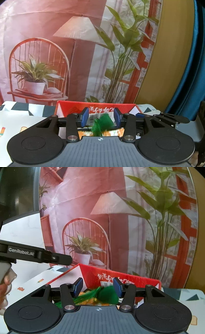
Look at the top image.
**Question:** Where along the depth axis is the geometric-patterned tablecloth at pixel (x=32, y=109), counting from the camera?
**Answer:** Roughly 36.9 centimeters from the viewpoint.

**Question:** The red cardboard box at pixel (x=96, y=104) and the geometric-patterned tablecloth at pixel (x=32, y=109): distance?
**Answer:** That's roughly 32.3 centimeters.

**Question:** Find the distance between point (x=172, y=124) and point (x=24, y=107).
**Answer:** They're about 56.9 centimeters apart.

**Question:** Can you tell how far the red cardboard box at pixel (x=96, y=104) is from the camera?
**Answer:** The red cardboard box at pixel (x=96, y=104) sits about 32.9 centimeters away.

**Question:** Point (x=78, y=36): more than 91 centimeters from the lens or not?
**Answer:** no

**Question:** What's the range from the camera to point (x=24, y=107)?
**Answer:** 35.8 centimeters from the camera.

